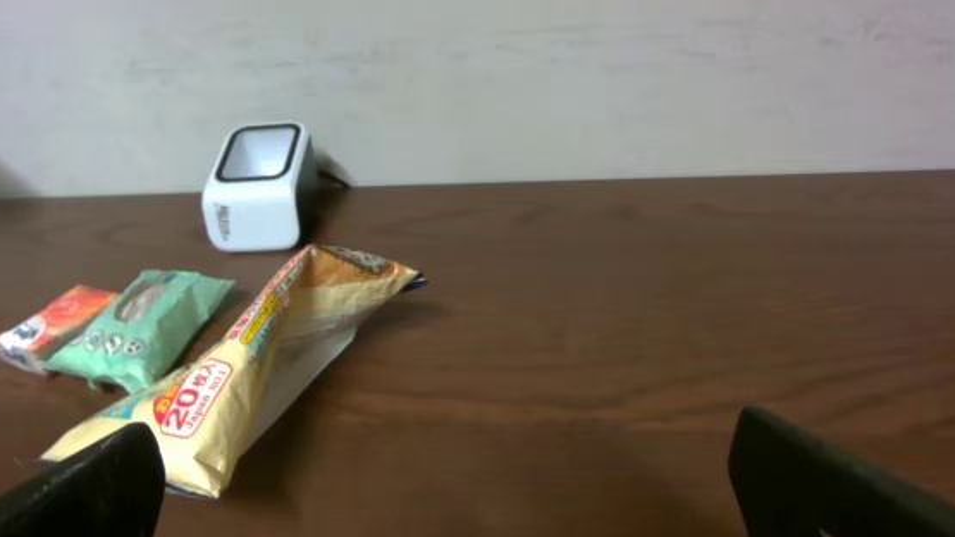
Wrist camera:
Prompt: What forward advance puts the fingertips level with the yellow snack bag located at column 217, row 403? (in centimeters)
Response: 12.8

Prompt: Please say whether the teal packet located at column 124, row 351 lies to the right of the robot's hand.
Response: No

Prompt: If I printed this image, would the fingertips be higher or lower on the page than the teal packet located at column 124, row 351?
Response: Lower

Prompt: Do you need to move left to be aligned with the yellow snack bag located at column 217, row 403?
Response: Yes

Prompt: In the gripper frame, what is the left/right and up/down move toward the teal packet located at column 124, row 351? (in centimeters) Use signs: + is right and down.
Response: (-20.0, 12.7)

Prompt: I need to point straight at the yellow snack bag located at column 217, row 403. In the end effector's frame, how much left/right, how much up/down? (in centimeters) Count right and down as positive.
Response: (-9.8, 8.8)

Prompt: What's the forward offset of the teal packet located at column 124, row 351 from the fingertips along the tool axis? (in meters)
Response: 0.227

